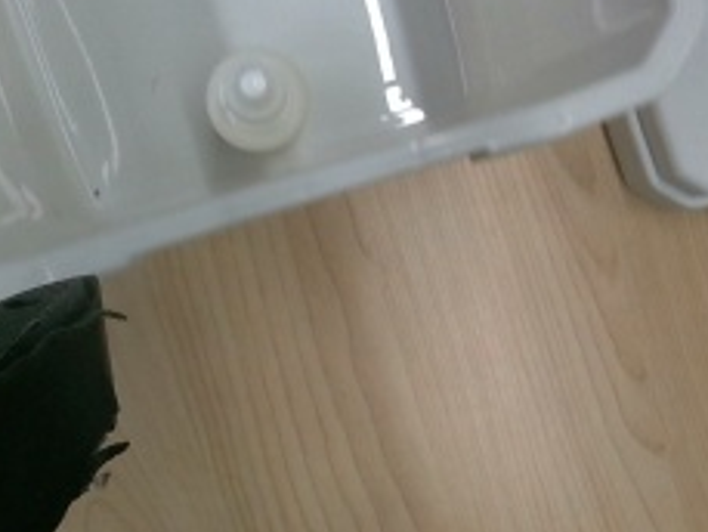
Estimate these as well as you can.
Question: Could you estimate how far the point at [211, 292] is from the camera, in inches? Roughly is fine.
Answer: 10 in

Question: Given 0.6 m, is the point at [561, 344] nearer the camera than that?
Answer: Yes

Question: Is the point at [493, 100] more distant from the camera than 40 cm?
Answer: No

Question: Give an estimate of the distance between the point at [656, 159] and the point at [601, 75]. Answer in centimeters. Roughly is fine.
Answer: 12 cm

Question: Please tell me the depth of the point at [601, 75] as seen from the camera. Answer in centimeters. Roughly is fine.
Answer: 14 cm

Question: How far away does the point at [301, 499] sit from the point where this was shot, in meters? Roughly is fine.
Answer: 0.27 m

